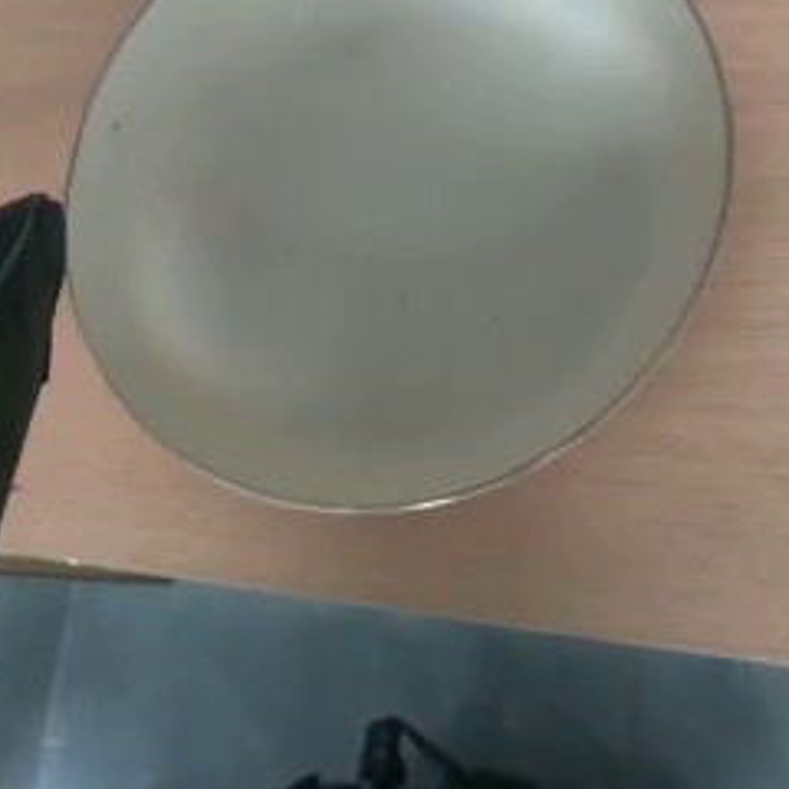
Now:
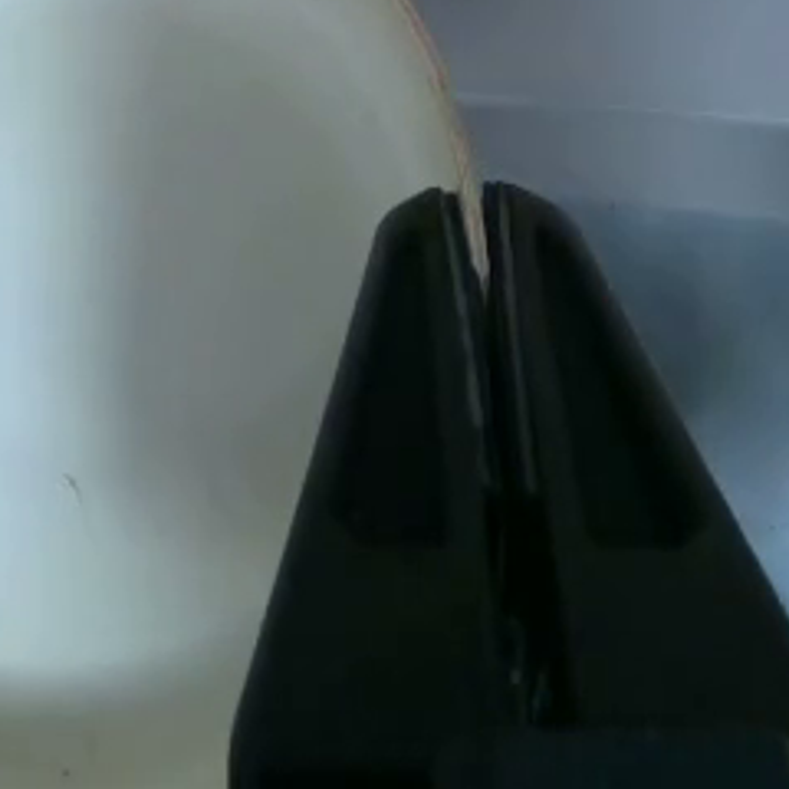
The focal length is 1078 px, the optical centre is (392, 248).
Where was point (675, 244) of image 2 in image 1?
hidden
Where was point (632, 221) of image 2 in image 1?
hidden
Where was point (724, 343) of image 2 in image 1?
[767, 709]
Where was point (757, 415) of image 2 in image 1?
out of view
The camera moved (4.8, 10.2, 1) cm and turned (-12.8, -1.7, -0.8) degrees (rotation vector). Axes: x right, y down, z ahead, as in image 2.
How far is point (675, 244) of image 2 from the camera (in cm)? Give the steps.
Same point in image 1: hidden, so can't triangulate
Depth ≈ 97.0 cm
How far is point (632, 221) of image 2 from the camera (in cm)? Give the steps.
Same point in image 1: hidden, so can't triangulate
Depth ≈ 98.1 cm
